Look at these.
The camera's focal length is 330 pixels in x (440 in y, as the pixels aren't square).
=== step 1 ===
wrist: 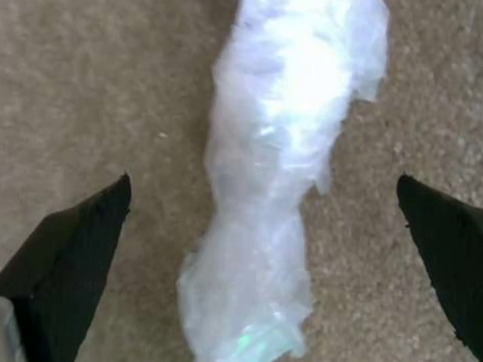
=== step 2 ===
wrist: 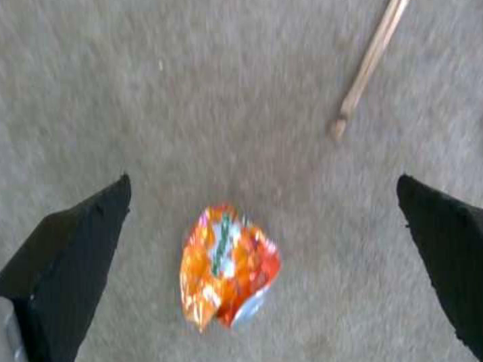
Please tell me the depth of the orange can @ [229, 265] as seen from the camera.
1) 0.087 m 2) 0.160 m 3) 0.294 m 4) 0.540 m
3)
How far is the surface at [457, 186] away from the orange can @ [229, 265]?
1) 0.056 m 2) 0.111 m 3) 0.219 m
3)
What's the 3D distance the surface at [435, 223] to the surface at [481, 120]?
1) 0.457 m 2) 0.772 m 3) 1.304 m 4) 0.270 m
4)
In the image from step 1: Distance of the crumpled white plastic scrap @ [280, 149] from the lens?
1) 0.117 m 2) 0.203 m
1)
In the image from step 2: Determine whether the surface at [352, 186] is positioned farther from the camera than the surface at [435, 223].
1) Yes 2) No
1)
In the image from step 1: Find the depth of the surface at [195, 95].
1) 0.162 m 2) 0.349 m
1)
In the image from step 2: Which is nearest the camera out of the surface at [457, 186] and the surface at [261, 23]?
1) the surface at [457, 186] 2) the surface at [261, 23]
1)
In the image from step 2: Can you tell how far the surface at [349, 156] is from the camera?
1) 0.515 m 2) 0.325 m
2)
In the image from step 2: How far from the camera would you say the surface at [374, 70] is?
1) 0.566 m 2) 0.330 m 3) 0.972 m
2)
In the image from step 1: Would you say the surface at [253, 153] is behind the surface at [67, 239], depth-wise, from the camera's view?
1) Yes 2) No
1)
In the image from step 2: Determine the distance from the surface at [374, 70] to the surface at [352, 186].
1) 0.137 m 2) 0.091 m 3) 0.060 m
2)
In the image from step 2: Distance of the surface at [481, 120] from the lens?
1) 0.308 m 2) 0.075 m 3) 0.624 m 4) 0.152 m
1)
